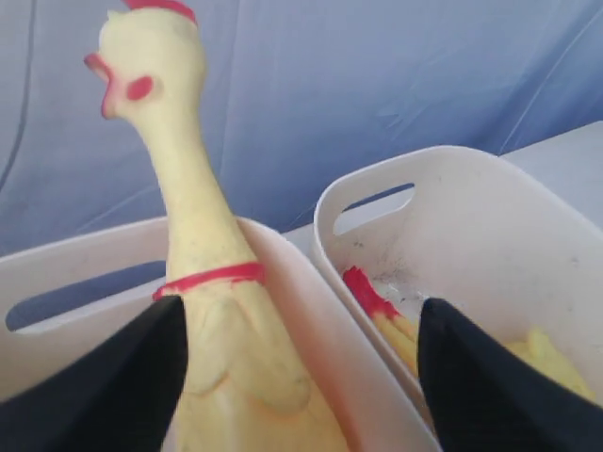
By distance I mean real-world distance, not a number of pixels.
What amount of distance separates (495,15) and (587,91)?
39.1 centimetres

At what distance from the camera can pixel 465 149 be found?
1.072ft

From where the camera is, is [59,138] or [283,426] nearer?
[283,426]

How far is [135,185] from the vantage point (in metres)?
0.46

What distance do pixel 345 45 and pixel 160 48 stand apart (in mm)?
297

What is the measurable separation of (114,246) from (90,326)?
0.173ft

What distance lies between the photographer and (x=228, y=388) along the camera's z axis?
168mm

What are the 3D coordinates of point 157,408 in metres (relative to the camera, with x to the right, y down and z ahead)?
(-0.030, 0.043, 0.098)

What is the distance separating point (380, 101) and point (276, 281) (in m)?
0.40

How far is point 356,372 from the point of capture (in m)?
0.20

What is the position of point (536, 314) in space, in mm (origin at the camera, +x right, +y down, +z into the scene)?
(166, 77, 330)

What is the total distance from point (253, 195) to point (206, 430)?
405 mm

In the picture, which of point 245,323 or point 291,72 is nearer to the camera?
point 245,323

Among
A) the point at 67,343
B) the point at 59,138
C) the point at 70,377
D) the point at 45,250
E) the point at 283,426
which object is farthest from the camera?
the point at 59,138

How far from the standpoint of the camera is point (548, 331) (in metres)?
0.33

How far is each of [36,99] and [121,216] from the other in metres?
0.16

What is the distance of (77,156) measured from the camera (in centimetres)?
40.8

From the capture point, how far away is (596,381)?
303mm

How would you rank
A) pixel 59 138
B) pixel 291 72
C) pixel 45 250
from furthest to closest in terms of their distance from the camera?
pixel 291 72
pixel 59 138
pixel 45 250

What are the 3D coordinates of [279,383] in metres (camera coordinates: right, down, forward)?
(-0.008, 0.068, 0.176)

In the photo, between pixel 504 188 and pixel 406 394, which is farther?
pixel 504 188

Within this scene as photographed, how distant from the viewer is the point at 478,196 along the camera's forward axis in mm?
342

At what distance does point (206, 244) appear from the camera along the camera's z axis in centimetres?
19.5
